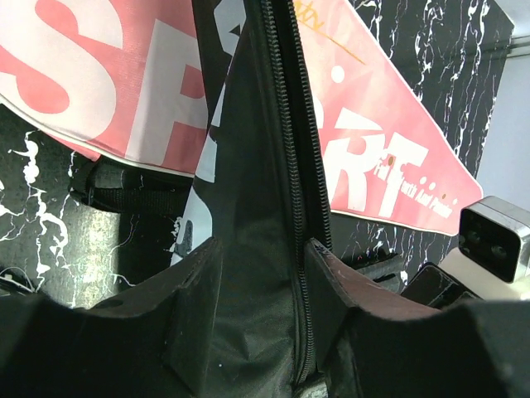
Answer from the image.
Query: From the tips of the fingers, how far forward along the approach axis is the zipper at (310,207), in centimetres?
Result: 1.2 cm.
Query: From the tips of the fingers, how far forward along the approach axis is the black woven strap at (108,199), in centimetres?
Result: 8.0 cm.
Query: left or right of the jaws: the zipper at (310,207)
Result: Right.
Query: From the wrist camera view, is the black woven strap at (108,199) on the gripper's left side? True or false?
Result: True
